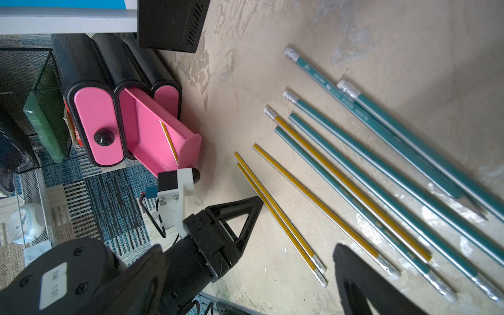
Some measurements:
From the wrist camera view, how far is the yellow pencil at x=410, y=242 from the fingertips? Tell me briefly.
Looks like 5 in.
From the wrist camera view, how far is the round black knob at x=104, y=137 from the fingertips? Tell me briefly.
Looks like 15 in.
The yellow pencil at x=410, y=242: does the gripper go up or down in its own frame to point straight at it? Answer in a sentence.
You'd move down.
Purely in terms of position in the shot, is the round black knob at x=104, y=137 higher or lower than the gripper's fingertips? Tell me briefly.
In the shot, the round black knob at x=104, y=137 appears higher than the gripper's fingertips.
